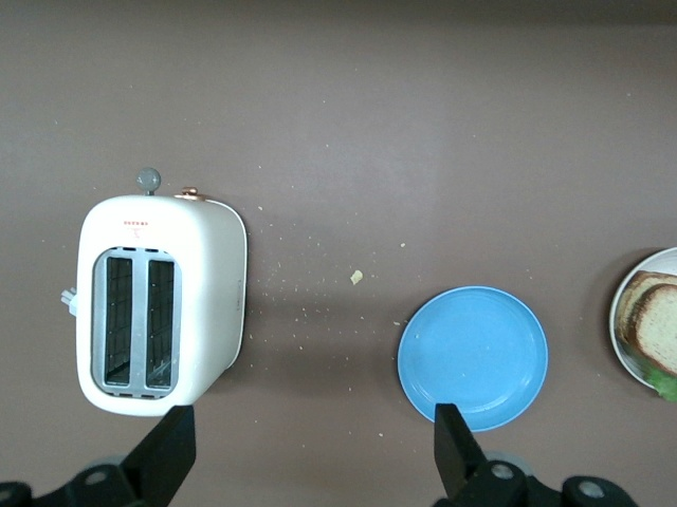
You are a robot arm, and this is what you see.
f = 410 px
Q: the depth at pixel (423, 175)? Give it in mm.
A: 539 mm
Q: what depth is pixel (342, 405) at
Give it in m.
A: 0.566 m
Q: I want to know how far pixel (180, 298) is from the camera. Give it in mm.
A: 392 mm
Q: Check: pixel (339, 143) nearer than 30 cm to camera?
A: No
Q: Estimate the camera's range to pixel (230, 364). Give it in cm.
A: 53.8 cm
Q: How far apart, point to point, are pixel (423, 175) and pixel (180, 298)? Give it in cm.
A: 33.5 cm
